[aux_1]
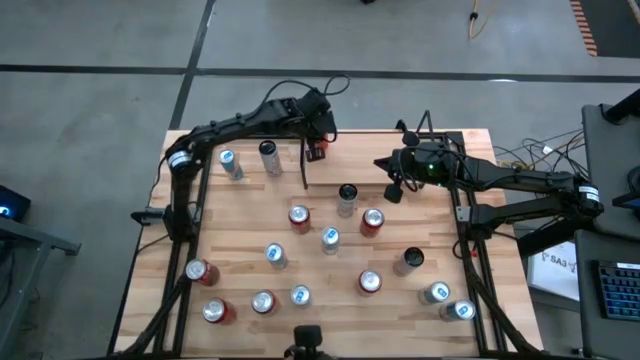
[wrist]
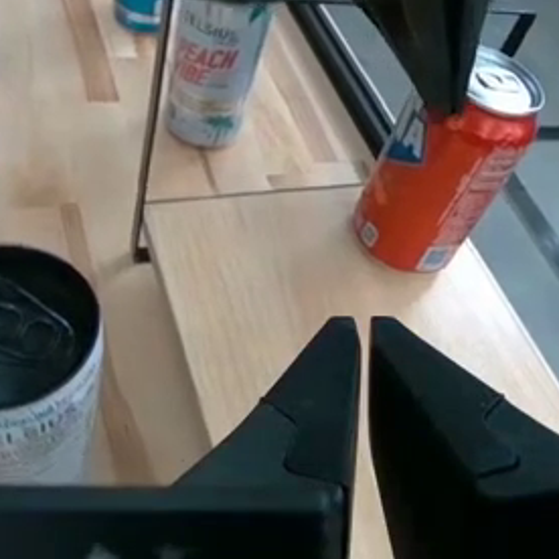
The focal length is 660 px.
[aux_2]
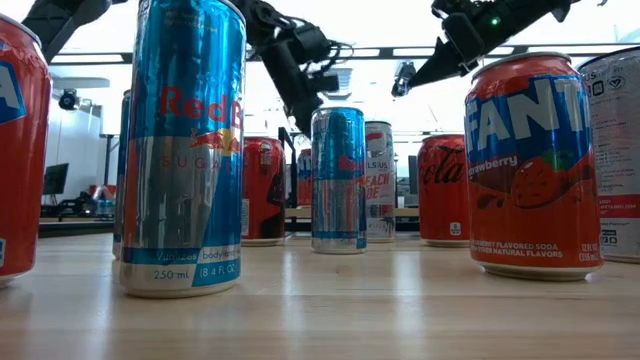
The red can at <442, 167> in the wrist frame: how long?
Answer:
Approximately 13.2 cm
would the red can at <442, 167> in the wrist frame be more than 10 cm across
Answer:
No
